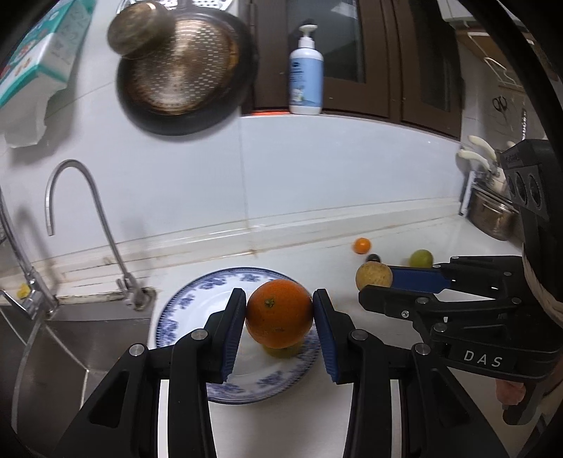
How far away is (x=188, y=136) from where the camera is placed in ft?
0.958

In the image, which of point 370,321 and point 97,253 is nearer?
point 370,321

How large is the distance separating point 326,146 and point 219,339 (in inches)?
14.56

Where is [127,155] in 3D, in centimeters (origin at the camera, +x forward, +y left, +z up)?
(27.1, 24.8, 13.8)

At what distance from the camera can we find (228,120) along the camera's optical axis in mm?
297

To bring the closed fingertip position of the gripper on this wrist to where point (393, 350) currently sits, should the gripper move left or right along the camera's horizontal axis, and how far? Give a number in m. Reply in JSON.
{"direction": "right", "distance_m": 0.046}

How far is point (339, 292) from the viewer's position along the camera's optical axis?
12.34 inches

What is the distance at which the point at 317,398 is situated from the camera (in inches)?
6.94

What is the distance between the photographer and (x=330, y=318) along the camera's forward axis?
3.59 inches

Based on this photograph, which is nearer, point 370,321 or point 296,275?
point 370,321

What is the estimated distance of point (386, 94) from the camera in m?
0.390

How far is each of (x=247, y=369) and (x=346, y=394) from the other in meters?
0.111

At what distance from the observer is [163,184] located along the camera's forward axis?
1.044ft

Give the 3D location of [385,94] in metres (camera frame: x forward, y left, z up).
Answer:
(0.390, -0.260, 0.352)

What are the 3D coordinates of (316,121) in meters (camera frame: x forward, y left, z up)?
(0.333, -0.066, 0.205)

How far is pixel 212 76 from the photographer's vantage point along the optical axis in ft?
0.725

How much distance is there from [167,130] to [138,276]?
0.881 feet

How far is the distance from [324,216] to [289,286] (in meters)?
0.336

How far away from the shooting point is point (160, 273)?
0.360 meters

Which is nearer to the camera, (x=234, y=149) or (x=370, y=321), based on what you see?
(x=370, y=321)

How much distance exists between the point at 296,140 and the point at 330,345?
34.0cm

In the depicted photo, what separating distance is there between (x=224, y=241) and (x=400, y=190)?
0.424 m

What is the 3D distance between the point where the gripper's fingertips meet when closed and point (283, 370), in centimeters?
12.8

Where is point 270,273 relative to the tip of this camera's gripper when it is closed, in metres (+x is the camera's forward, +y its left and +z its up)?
(0.207, 0.013, -0.019)

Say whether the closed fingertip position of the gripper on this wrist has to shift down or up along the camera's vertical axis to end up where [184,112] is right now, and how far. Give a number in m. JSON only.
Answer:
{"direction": "up", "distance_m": 0.211}

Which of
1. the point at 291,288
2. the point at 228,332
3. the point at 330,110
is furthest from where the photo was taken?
the point at 330,110

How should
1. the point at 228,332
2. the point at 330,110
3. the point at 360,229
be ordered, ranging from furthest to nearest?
1. the point at 360,229
2. the point at 330,110
3. the point at 228,332
